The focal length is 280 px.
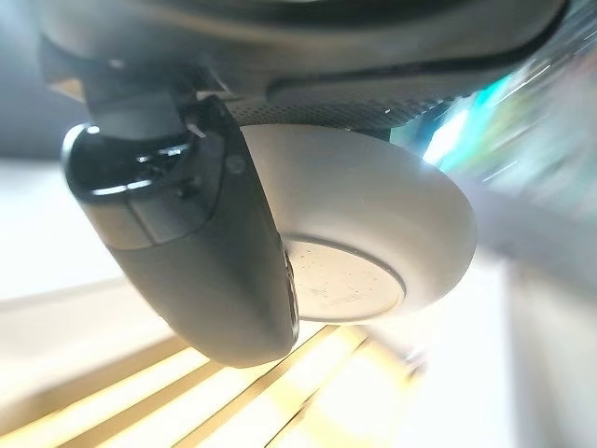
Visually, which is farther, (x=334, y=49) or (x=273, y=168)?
(x=273, y=168)

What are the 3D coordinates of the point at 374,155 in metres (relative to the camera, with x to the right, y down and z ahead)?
(0.023, -0.023, 0.083)

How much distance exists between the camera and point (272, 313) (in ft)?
0.241

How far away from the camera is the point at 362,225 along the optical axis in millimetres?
92

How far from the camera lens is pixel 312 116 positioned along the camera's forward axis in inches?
2.94

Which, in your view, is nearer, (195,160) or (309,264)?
(195,160)

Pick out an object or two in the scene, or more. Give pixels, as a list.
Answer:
- cream plate [363,243]

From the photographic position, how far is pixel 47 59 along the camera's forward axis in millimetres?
38

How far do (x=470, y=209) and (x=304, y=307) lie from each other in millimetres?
81

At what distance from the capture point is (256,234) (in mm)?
61

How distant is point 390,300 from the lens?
0.385ft

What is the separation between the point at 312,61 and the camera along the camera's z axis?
0.174 feet

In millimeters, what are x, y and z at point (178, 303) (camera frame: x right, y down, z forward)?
(-27, 16, 64)

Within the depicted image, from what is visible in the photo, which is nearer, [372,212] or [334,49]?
[334,49]

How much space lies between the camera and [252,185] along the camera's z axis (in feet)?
0.185

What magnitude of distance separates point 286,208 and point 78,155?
0.054m

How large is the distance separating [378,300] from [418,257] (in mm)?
30
